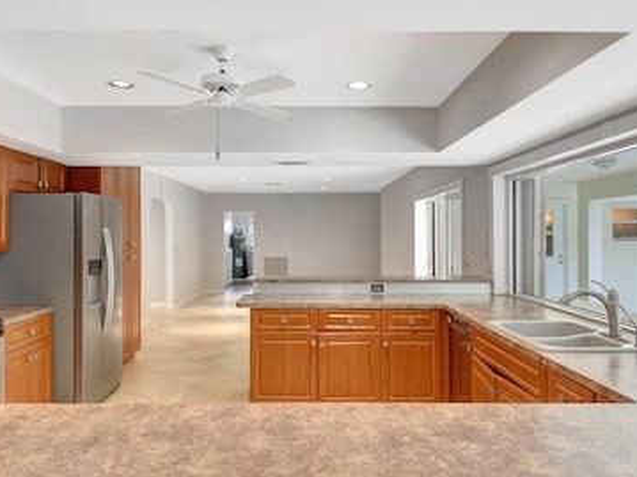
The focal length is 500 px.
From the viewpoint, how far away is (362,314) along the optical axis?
3804mm

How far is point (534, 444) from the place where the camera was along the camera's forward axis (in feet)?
3.77

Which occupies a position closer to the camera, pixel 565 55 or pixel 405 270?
pixel 565 55

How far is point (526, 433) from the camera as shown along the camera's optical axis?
1.21 meters

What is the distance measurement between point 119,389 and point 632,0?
4636 mm

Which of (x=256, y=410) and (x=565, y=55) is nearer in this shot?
(x=256, y=410)

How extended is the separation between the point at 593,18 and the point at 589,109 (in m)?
1.18

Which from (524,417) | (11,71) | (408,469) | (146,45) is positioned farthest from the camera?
(11,71)

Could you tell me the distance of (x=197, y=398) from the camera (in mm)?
4269

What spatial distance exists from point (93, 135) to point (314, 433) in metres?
3.57

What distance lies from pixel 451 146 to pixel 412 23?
2.23 metres

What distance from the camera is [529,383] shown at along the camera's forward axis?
7.60 ft

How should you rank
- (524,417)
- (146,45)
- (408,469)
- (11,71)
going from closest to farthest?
(408,469)
(524,417)
(146,45)
(11,71)

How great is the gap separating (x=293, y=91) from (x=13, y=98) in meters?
1.88

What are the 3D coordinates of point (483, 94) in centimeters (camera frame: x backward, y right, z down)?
(-294, 97, -85)

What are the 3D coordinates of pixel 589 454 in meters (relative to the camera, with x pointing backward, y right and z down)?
(-1.10, 0.59, 0.47)

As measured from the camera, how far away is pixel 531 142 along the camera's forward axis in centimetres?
343

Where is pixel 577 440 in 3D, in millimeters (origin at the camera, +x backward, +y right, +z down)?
(-1174, 602, 469)

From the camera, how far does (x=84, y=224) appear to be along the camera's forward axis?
154 inches

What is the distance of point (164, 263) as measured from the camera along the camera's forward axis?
8938 mm

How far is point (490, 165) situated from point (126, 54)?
306 cm

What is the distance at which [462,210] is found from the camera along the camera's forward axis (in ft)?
16.3

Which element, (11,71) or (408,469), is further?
(11,71)
